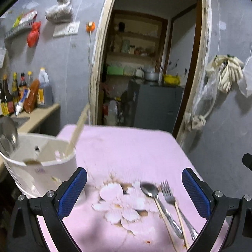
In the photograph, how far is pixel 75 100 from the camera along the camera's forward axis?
0.709 metres

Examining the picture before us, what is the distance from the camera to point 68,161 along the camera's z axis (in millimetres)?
143

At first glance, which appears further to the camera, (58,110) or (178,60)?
(178,60)

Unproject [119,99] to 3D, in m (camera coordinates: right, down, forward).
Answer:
(-0.101, -0.408, 1.844)

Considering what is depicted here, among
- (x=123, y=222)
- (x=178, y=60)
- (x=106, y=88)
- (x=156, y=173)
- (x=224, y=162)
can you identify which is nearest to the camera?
(x=123, y=222)

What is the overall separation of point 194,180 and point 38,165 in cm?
17.9

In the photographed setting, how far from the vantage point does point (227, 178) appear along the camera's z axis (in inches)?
18.83

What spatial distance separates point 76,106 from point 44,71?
0.322 metres

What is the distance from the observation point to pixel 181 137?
92.6 cm

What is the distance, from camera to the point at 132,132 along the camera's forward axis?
469 millimetres

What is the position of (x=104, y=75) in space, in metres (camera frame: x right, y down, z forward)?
(-0.334, -0.760, 1.683)

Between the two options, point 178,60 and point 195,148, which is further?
point 178,60

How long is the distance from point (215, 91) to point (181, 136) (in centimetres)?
47.2

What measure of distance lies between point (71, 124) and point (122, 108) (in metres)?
1.107

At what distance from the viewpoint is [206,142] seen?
752mm

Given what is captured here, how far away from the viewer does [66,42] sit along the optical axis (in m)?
0.529

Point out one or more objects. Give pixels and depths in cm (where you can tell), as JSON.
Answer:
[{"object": "metal fork", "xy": [168, 194], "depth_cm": 23.6}, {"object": "white utensil holder", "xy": [39, 164], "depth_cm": 12.2}, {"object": "pink cloth-covered table", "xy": [128, 151], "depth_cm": 36.4}, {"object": "wooden chopstick", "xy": [77, 132], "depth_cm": 15.2}, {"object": "ladle", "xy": [9, 130]}, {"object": "doorway", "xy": [148, 73], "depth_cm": 132.0}]

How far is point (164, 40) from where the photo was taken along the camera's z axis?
150.6cm
